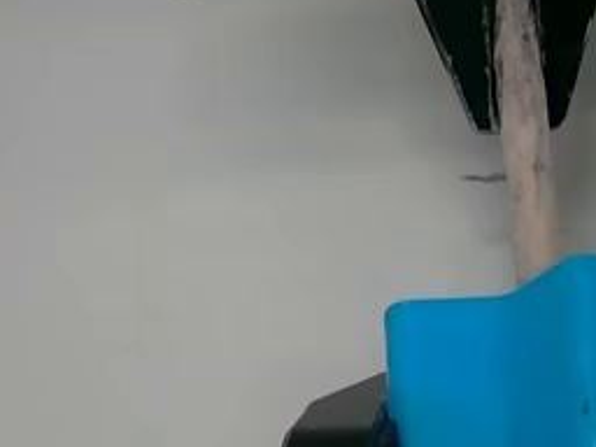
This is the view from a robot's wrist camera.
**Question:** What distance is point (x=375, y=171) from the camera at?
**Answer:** 12.0 centimeters

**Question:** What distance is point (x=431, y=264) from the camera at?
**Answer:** 11.2 centimeters

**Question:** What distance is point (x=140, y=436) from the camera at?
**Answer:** 10.9 centimeters

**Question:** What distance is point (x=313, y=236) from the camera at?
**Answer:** 11.8 centimeters

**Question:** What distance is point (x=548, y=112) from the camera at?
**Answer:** 10.1 centimeters

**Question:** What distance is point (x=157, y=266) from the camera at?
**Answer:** 12.1 centimeters

